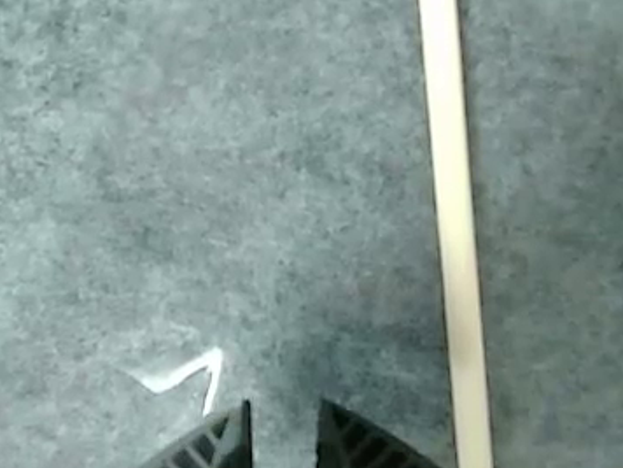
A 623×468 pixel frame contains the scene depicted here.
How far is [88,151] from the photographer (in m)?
0.134

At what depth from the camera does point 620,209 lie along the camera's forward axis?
0.130 m

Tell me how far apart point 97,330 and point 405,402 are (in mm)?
55

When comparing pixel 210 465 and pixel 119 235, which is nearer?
pixel 210 465

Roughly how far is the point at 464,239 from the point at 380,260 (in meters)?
0.014

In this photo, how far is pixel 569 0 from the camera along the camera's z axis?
12.8cm

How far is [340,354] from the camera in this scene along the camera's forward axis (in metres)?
0.135

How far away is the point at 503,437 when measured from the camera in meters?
0.135

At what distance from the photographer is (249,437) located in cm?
12.0

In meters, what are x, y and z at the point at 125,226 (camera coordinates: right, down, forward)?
(-0.031, -0.001, 0.134)

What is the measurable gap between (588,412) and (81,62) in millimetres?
103

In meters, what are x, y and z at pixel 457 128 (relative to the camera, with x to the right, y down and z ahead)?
(0.023, -0.016, 0.127)

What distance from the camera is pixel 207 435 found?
0.114m

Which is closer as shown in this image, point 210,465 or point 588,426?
point 210,465

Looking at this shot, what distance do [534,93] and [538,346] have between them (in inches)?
1.64

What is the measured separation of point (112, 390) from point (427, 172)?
0.066m

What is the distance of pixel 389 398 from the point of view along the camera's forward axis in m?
0.135

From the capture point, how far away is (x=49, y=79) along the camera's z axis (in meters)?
0.133

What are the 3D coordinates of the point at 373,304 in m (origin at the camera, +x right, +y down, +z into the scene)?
(0.011, 0.012, 0.134)

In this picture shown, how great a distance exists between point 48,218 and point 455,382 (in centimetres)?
7.4
